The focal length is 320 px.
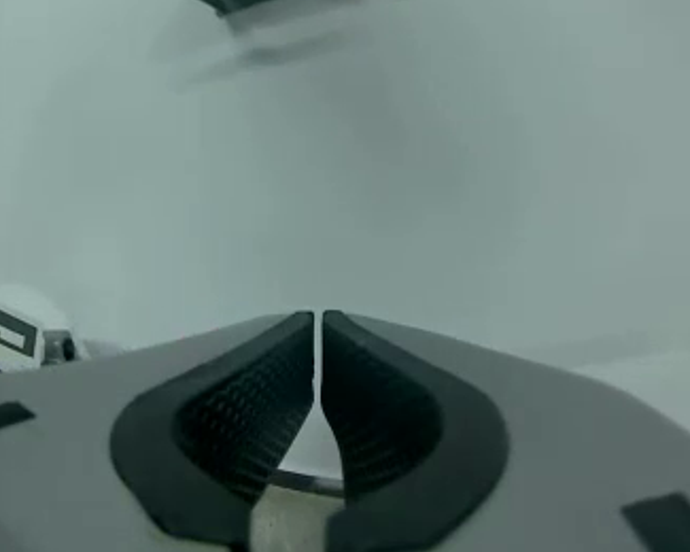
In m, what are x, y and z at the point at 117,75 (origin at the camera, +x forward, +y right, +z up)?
(0.382, -0.382, 0.302)

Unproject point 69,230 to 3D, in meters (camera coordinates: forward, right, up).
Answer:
(0.583, -0.611, 0.056)

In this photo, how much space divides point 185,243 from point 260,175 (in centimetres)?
19.3

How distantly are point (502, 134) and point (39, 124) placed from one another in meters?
0.878

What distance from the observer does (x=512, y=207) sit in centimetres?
36.8

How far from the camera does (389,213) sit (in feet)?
1.324

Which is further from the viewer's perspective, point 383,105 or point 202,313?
point 202,313

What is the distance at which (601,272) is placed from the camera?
0.387m

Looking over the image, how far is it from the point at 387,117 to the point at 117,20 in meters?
0.476

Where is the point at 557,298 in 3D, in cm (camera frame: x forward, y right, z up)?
(41.7, 28.8, -4.6)

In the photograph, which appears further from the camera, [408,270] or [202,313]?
[202,313]

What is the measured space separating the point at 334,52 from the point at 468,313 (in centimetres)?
38.9

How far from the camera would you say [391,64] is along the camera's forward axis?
310mm

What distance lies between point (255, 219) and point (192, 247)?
0.140 meters

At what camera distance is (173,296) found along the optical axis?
1.874ft

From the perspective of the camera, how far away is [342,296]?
18.90 inches

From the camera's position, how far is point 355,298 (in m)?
0.477

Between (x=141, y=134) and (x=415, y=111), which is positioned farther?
(x=141, y=134)

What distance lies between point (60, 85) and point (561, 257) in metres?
0.905

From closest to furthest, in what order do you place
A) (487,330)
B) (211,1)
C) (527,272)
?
1. (211,1)
2. (527,272)
3. (487,330)

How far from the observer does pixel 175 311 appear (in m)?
0.588

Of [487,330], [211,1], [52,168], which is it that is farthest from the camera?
[52,168]

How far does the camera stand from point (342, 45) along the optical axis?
1.011 ft
